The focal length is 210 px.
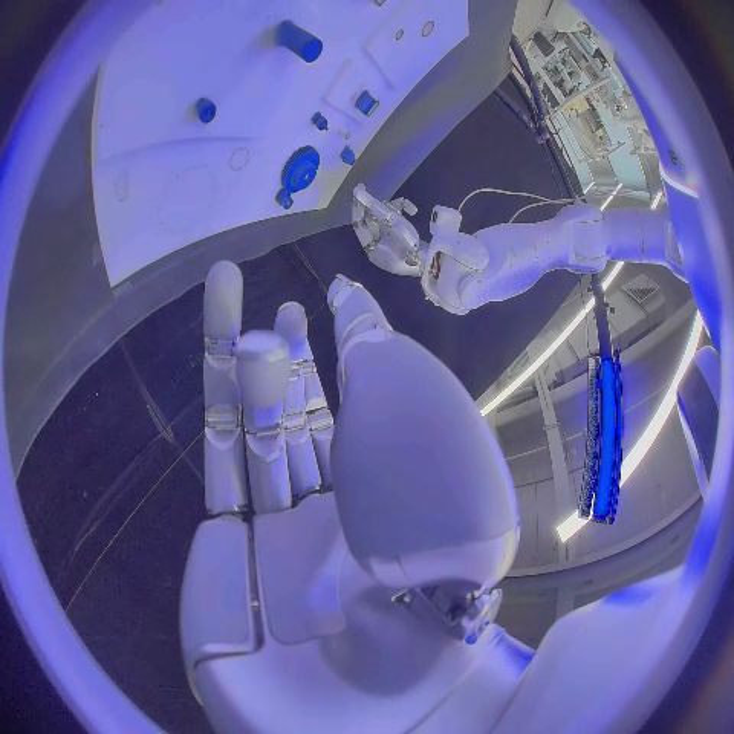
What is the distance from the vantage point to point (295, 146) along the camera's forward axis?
0.20 metres

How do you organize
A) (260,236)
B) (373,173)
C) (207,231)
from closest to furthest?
(207,231) → (260,236) → (373,173)

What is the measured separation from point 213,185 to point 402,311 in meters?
1.05

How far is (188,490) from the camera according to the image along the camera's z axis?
0.49 metres

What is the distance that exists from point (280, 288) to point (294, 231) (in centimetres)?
62.3

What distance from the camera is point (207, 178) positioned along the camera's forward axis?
0.444 feet

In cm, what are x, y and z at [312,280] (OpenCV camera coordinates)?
(-27.5, -38.8, 110.8)

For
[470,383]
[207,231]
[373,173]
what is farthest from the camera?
[470,383]

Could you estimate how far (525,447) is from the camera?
6.919 ft

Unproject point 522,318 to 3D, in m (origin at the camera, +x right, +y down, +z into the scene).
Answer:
(0.996, -0.236, 1.036)

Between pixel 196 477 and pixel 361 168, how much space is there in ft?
2.84

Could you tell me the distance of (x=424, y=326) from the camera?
3.723ft

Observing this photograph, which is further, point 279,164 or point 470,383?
point 470,383

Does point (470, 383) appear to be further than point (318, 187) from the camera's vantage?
Yes

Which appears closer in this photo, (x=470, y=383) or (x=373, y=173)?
(x=373, y=173)

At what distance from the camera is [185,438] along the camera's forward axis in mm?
528

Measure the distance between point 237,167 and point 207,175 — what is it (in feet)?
0.12

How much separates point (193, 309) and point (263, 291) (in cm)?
33.4

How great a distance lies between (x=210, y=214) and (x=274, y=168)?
0.304 ft

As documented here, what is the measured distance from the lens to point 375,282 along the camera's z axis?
1.08 m

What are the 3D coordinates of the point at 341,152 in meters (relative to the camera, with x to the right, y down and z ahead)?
(-0.033, -0.286, 0.273)

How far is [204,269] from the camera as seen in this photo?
0.793ft

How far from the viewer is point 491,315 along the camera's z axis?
1.06 meters
